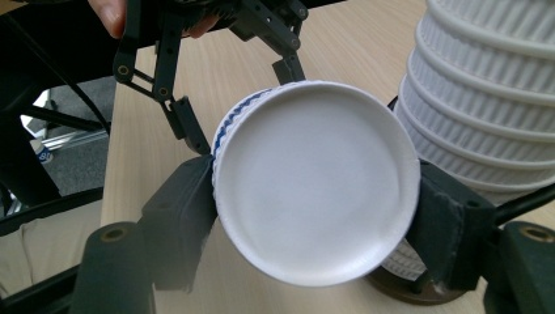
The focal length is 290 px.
Estimate the distance from the camera to the cup at (314, 183). No need to be exact.
Answer: 8 centimeters
what is distance between the surface at (123, 115) and the cup at (314, 183)
No need to be exact.
Answer: 38 centimeters
Tell me which of the surface at (123, 115) and the surface at (288, 119) is more distant from the lens.
Answer: the surface at (123, 115)
Please report the distance between the lens and the surface at (420, 50). No need to be exact.
Answer: 11 centimeters
Is the surface at (469, 62) or is the surface at (60, 185) the farther one from the camera?
Answer: the surface at (60, 185)
Tell me the distance from the viewpoint to the surface at (386, 17). No need to be exact.
Answer: 49 centimeters
Looking at this photo, what's the depth of the surface at (444, 298)? No need to be exact.
Answer: 20 centimeters
